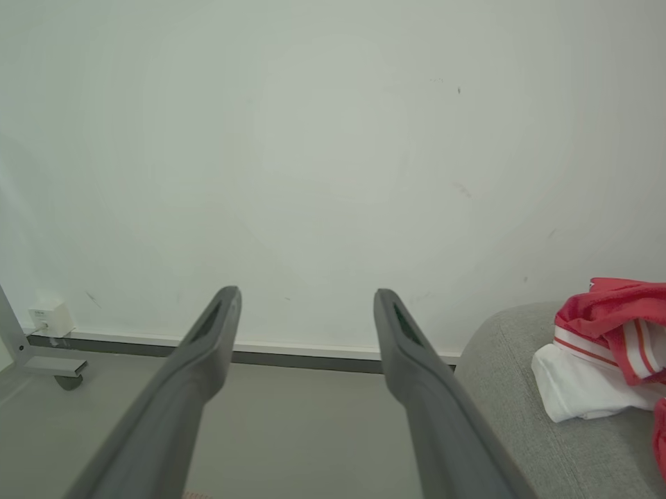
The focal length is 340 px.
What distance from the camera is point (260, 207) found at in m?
0.68

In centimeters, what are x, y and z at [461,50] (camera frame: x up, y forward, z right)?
(30.4, 54.6, 19.5)

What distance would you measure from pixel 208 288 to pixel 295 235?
25.6 cm

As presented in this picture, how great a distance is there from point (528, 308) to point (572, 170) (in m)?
0.30

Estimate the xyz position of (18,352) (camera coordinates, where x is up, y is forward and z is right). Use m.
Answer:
(-0.247, 0.728, -0.765)

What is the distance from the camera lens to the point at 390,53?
1.840ft

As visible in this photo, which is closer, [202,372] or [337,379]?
[202,372]

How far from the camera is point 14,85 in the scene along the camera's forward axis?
66.0 centimetres

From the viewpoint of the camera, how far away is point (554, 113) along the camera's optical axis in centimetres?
55.7

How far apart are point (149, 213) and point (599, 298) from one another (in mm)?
771

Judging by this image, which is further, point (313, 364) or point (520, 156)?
point (313, 364)

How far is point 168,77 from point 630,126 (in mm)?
779

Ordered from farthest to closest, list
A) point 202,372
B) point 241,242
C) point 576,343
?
point 241,242, point 576,343, point 202,372

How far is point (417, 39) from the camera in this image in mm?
550

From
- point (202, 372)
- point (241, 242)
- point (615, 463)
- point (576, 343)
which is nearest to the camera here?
point (202, 372)

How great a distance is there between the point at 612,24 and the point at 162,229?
85.8cm

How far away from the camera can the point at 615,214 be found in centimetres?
59.7

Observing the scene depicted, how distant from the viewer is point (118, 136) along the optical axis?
0.67 m

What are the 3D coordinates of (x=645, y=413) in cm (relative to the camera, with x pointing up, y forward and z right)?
(-12.4, 24.9, 23.7)

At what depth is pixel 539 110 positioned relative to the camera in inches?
22.01

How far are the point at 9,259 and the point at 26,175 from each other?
0.27 m

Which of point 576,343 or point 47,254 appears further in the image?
point 47,254

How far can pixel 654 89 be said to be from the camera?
0.53 m
